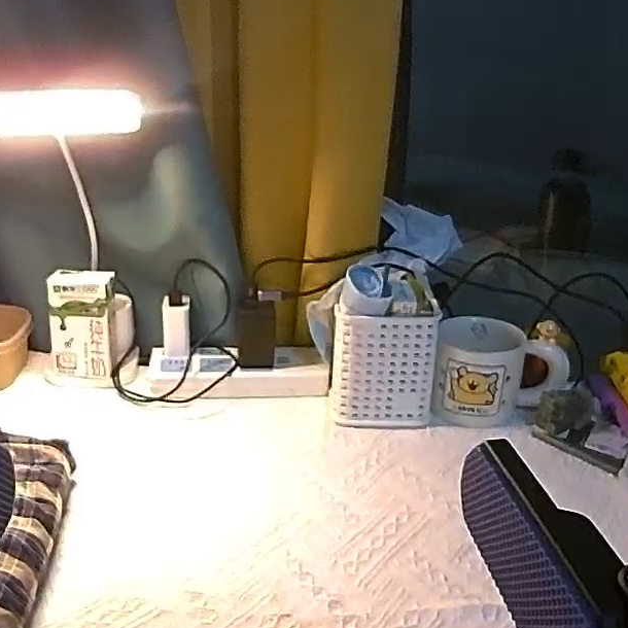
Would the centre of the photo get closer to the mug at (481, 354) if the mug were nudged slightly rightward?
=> no
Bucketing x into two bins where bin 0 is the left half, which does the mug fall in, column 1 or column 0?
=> column 1
